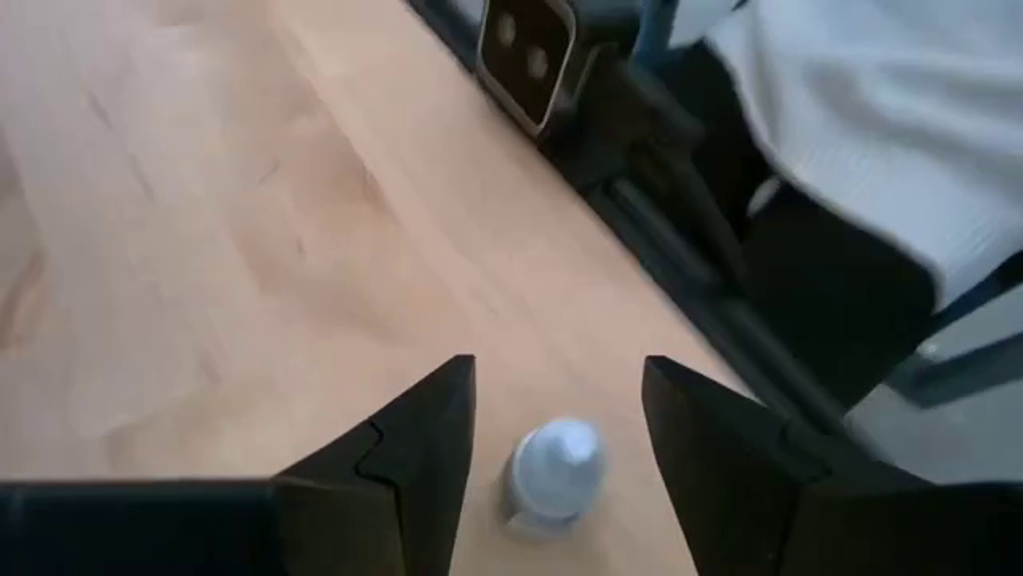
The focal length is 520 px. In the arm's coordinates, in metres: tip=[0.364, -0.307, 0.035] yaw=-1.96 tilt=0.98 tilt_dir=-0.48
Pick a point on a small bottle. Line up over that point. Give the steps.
Small bottle: at (555, 463)
Spot straight below the gripper: (537, 440)
Error right in the picture ~ -0.004 m
Error up in the picture ~ -0.019 m
Picture right, in the arm's axes = (cos(yaw), sin(yaw)) = (cos(-1.96), sin(-1.96)) = (-0.379, -0.925)
Picture up, in the arm's axes = (-sin(yaw), cos(yaw)) = (0.925, -0.379)
Move = error right * picture right + error up * picture up = -0.004 * (-0.379, -0.925) + (-0.019) * (0.925, -0.379) = (-0.016, 0.011) m
Goal = tip + move = (0.364, -0.307) + (-0.016, 0.011) = (0.348, -0.296) m
Length of the move = sqrt((-0.016)**2 + 0.011**2) = 0.019 m
Already lined up (within 0.02 m)? 0.019 < 0.02, so yes
